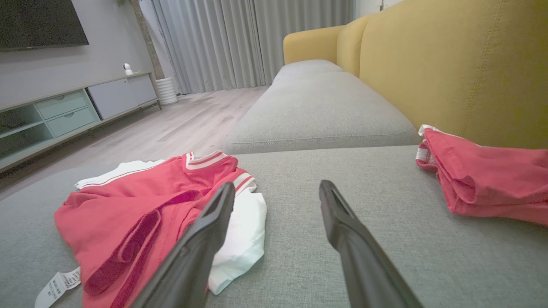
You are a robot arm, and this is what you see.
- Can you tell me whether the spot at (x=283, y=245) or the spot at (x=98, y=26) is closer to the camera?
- The spot at (x=283, y=245)
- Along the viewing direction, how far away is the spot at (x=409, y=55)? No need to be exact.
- 0.7 m
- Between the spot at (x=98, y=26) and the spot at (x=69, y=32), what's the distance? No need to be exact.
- 0.5 m
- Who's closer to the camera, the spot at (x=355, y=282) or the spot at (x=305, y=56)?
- The spot at (x=355, y=282)
